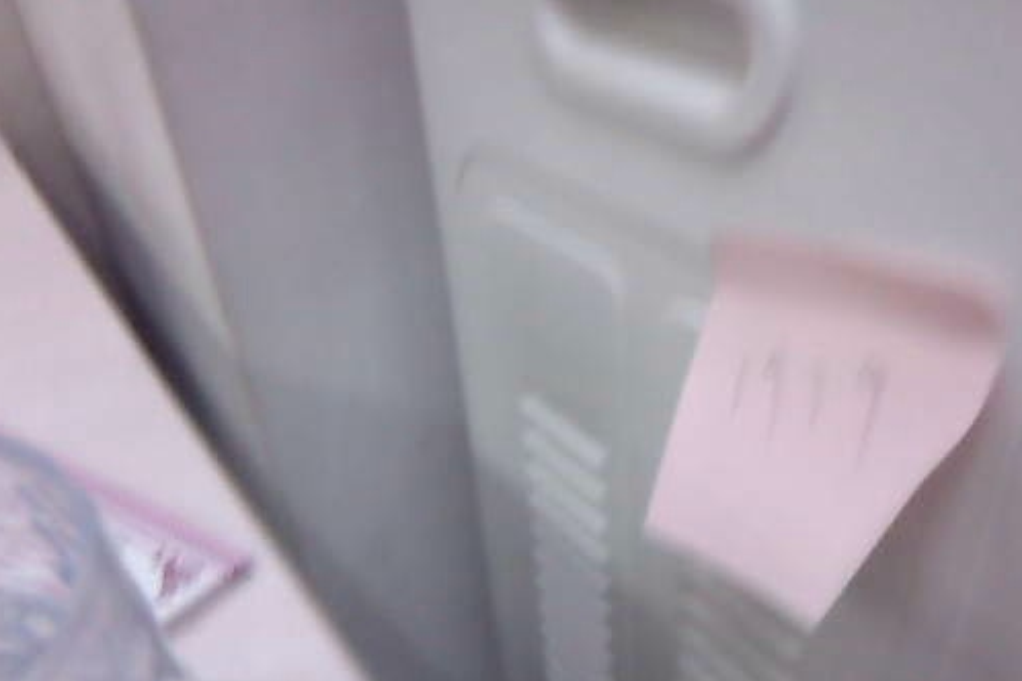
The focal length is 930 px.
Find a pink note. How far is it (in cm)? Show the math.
Pixel: (846, 366)
Endpoints: (779, 606), (871, 256)
Apparent span = sqrt((871 - 779)**2 + (606 - 256)**2) = 362 px
Actual span ~ 6.9 cm
Depth = focal length * actual span / apparent span = 930 * 6.9 / 362 = 17.7 cm
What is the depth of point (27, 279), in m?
0.350
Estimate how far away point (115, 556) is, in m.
0.217
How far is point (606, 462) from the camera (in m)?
0.295
